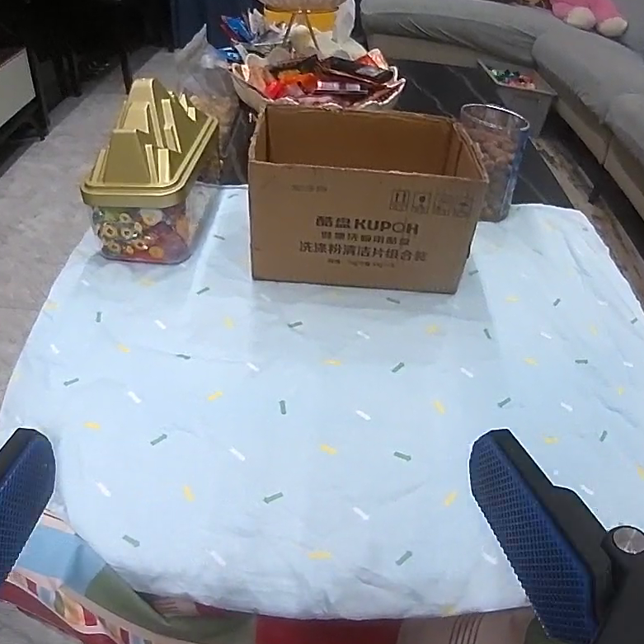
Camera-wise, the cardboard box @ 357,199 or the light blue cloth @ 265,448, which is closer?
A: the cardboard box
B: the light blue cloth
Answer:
B
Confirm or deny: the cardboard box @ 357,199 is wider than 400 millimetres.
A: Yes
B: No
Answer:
B
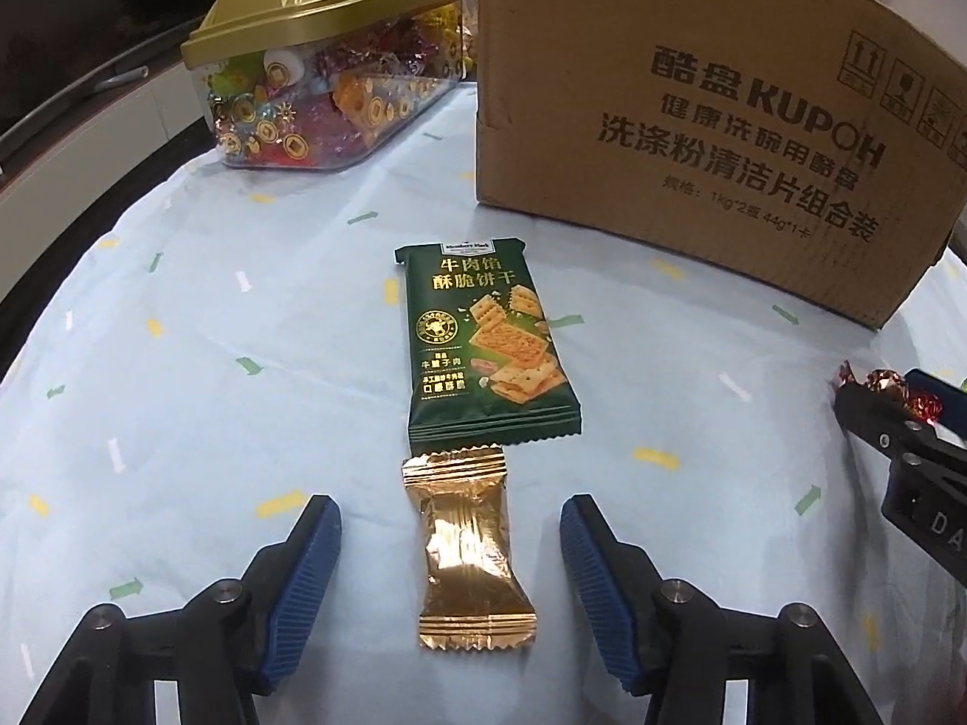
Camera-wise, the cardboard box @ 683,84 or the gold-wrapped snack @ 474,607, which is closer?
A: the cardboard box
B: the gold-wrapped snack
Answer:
B
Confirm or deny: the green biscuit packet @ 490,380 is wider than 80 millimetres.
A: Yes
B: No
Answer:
B
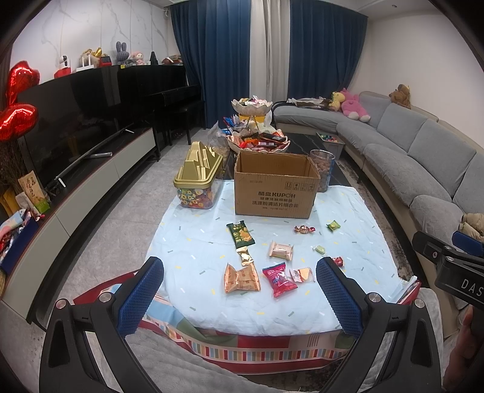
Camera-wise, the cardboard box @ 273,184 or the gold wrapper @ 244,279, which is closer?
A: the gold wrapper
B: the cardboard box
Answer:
A
